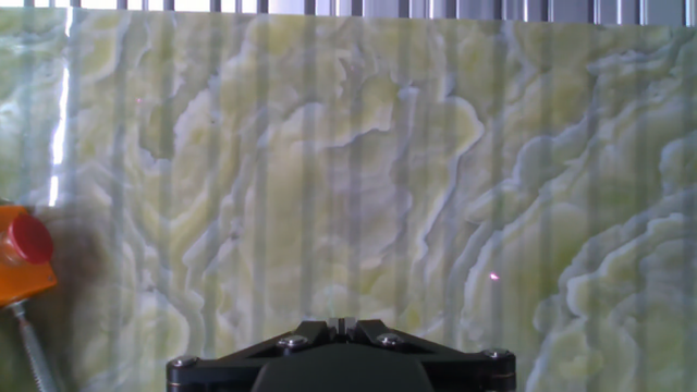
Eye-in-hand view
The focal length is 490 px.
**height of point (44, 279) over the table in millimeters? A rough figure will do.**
approximately 21 mm

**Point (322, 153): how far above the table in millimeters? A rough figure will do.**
approximately 0 mm

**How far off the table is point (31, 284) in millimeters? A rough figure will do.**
approximately 34 mm

